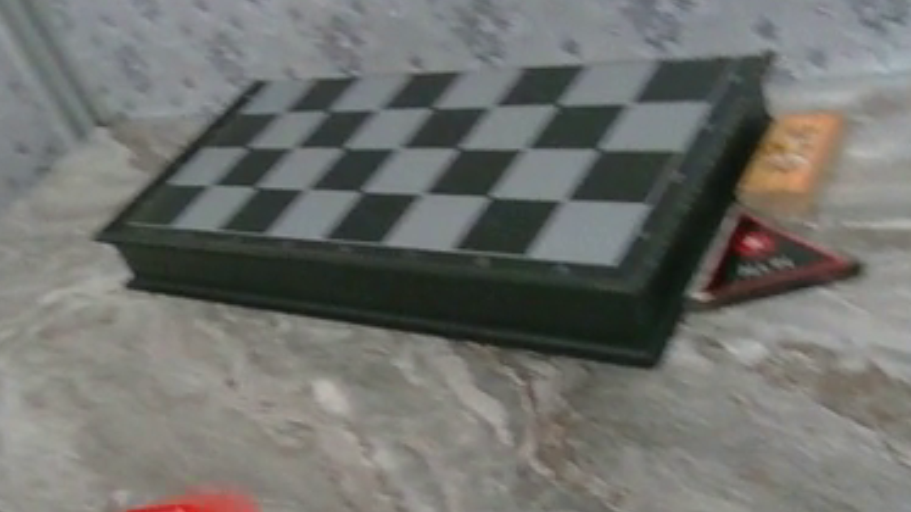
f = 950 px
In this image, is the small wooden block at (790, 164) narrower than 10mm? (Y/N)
N

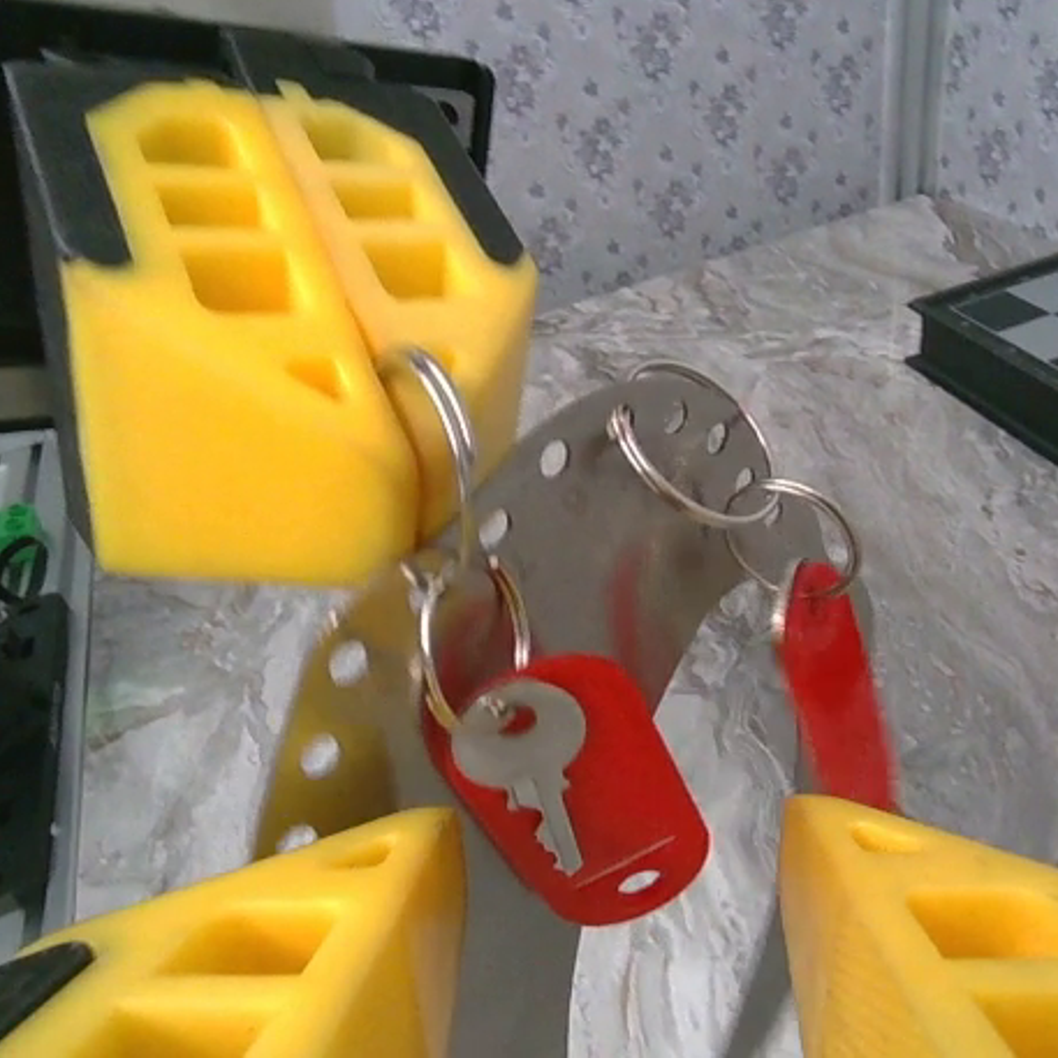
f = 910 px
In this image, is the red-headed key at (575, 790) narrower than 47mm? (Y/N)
Y

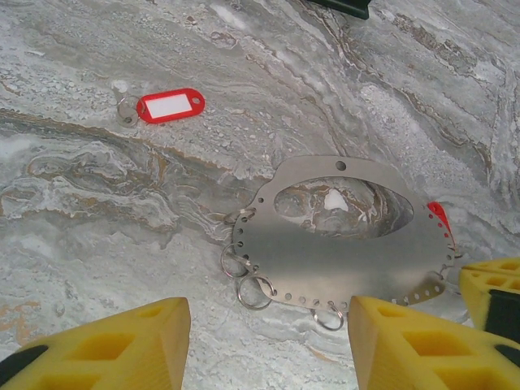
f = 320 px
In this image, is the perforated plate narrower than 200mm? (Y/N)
Y

